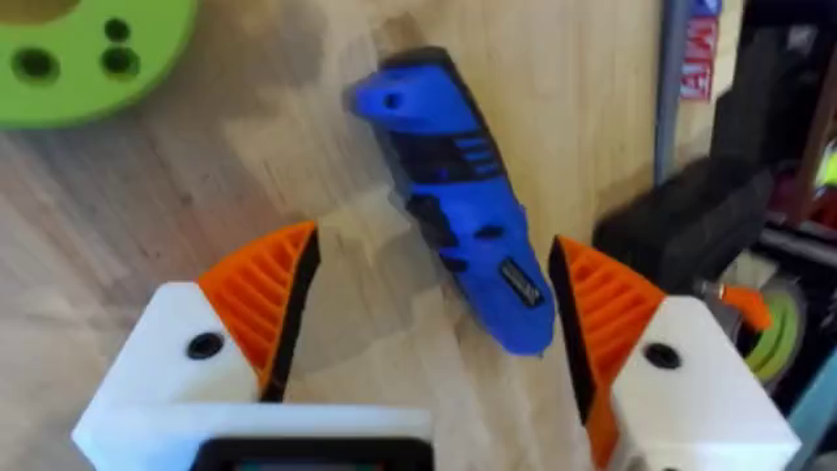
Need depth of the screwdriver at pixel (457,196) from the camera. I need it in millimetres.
Close to 214 mm.

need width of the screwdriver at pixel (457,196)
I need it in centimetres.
4.7 cm wide.

